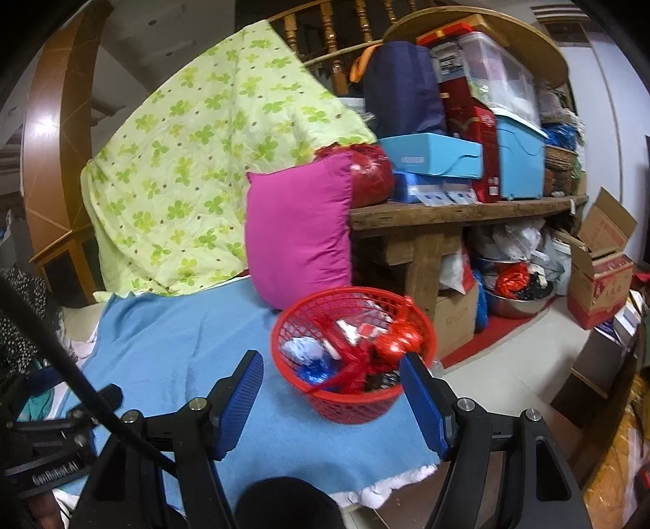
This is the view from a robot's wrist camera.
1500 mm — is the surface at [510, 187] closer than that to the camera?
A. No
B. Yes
B.
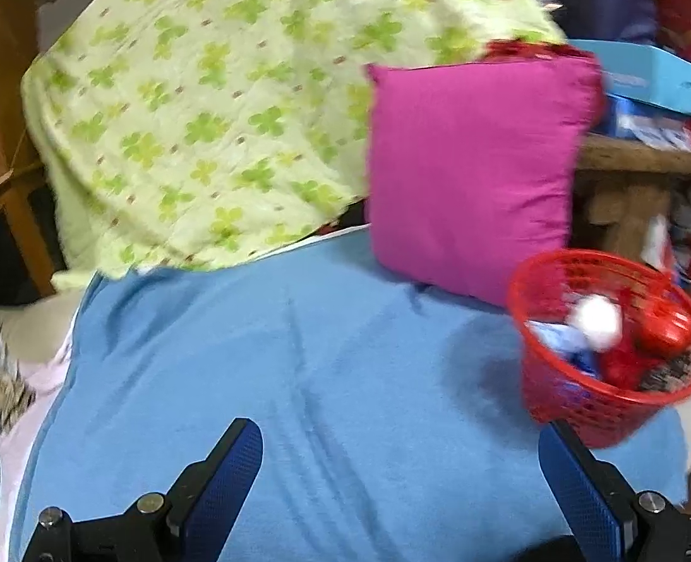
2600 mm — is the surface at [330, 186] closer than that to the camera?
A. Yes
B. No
A.
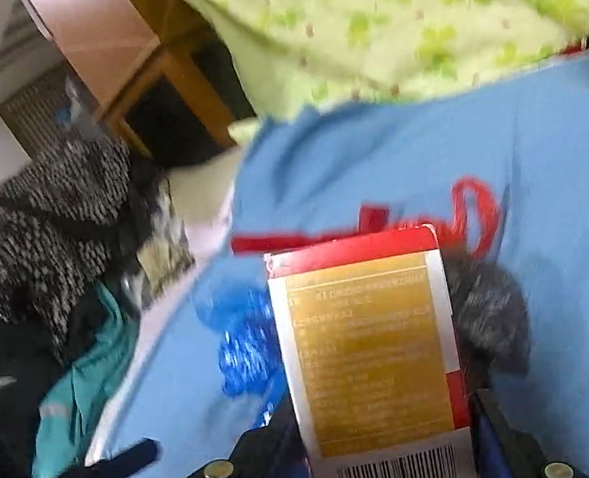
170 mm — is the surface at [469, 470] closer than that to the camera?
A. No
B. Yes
B.
